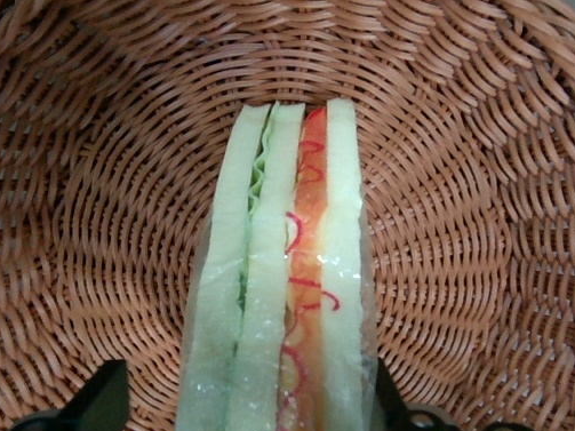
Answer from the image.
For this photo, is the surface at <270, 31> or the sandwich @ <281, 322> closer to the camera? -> The sandwich @ <281, 322> is nearer the lens.
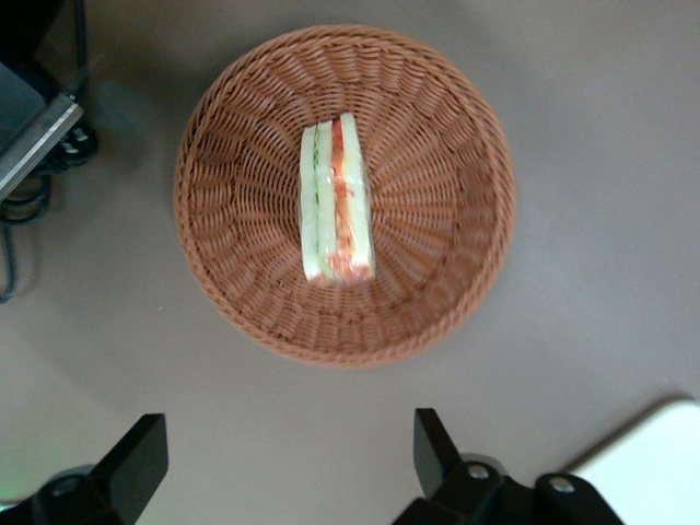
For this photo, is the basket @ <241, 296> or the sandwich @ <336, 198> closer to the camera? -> The sandwich is nearer the lens.
